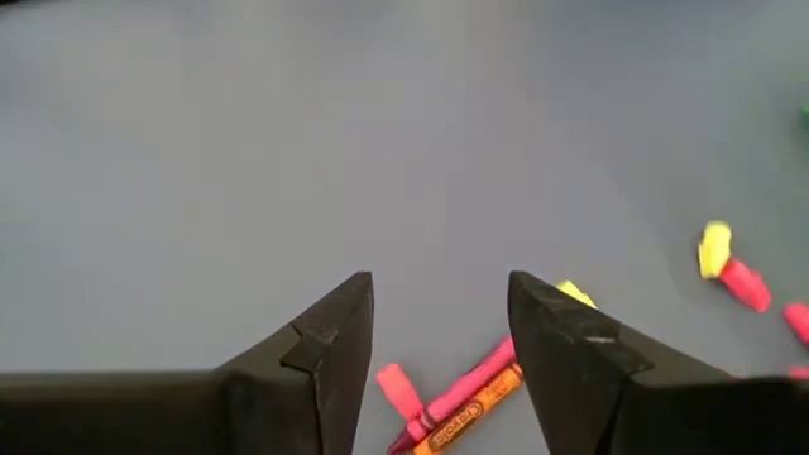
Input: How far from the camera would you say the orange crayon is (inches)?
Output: 7.1
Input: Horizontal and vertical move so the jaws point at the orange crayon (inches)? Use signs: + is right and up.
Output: (1.4, -2.8)
